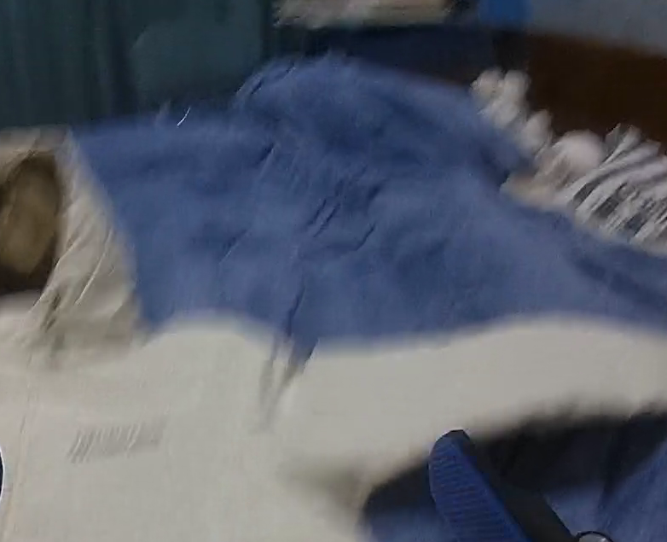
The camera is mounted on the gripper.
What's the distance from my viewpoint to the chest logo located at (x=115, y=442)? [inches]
15.2
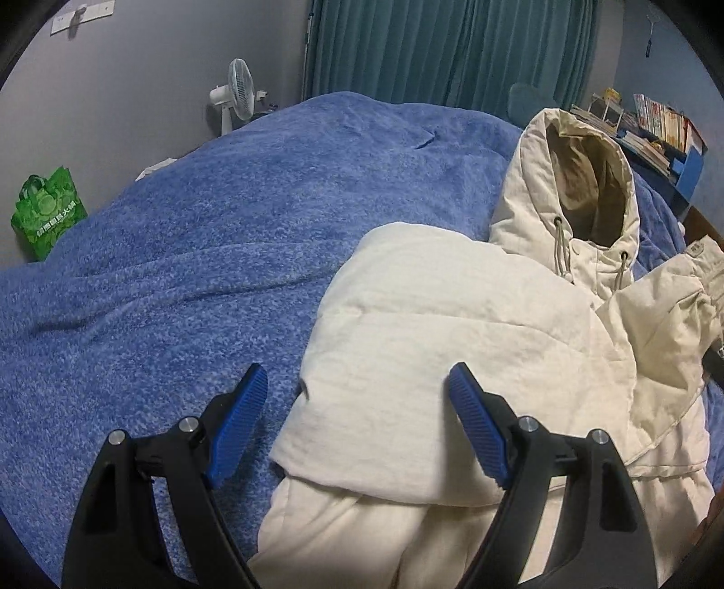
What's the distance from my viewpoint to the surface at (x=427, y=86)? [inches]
66.1
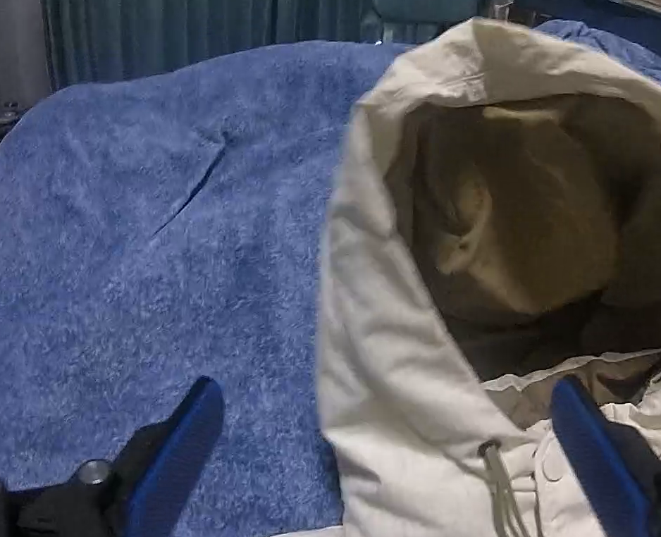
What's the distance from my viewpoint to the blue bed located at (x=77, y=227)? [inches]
16.9
